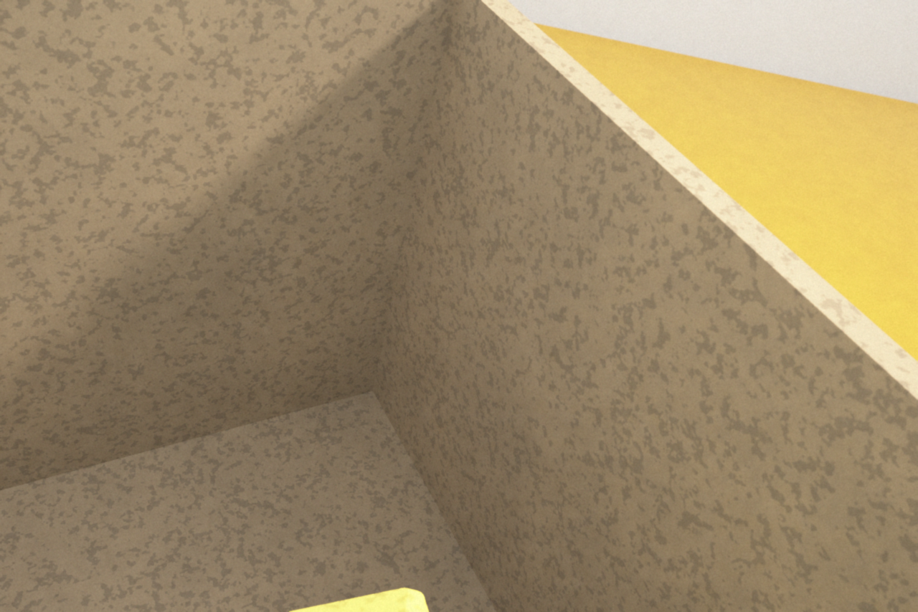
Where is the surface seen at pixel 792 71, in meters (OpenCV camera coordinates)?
(1.277, -0.898, 3.037)

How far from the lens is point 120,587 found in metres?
0.24

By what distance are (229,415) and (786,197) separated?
234.1cm

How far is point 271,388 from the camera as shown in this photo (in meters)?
0.29

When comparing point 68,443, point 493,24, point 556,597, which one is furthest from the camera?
point 68,443

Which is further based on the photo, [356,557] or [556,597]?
[356,557]

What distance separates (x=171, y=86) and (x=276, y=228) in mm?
57

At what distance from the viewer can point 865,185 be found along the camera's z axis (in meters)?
2.51

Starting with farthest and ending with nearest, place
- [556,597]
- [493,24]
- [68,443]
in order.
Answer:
1. [68,443]
2. [556,597]
3. [493,24]

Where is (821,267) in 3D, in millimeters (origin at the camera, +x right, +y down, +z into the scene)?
(962, -102, 2108)

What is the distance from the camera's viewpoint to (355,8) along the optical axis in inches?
7.89

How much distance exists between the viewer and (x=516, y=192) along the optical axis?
206 mm

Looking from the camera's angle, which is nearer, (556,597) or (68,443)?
(556,597)

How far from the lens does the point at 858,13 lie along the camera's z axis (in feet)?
9.47

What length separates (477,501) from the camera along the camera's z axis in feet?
0.85

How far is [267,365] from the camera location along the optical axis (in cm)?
27.8

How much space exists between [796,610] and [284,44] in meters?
0.17

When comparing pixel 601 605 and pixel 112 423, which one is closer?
pixel 601 605

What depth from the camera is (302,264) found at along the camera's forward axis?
0.828 feet

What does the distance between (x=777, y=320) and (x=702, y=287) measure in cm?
1.8

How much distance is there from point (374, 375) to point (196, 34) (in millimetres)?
160

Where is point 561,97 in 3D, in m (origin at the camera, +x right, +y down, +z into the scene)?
(0.023, -0.048, 0.183)

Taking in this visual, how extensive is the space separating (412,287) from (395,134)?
57 mm
